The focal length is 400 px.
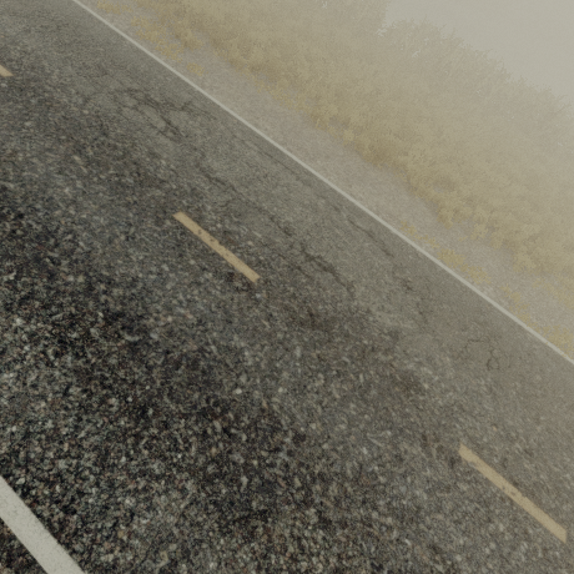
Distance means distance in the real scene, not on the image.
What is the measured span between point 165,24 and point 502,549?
13.6m

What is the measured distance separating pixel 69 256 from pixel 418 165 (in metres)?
8.85

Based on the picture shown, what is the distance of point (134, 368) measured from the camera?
4478 millimetres

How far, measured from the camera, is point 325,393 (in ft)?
17.1

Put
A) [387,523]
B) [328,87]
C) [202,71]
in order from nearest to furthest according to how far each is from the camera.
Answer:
[387,523], [202,71], [328,87]

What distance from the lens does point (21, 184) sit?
5.30 m

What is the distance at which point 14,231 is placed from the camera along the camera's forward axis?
191 inches

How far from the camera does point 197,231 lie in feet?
19.7

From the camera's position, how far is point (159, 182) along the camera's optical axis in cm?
633

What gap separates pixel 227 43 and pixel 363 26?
33.5 feet

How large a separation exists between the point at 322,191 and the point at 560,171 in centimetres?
1198

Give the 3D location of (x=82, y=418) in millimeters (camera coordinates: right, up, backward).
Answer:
(-2025, -1282, -4028)

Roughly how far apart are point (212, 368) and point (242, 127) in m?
5.87

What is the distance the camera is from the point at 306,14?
15721 mm

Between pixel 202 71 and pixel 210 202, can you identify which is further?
pixel 202 71

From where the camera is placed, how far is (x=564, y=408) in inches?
269

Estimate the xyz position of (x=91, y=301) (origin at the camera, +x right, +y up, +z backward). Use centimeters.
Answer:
(-234, -16, -473)

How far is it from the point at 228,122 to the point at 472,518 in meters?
7.94

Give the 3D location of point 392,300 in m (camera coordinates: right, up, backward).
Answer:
(1.75, -0.19, -6.81)

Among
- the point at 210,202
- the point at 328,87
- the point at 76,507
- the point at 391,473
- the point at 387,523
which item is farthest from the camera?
the point at 328,87

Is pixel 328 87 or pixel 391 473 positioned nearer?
pixel 391 473

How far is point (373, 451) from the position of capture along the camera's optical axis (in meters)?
5.00
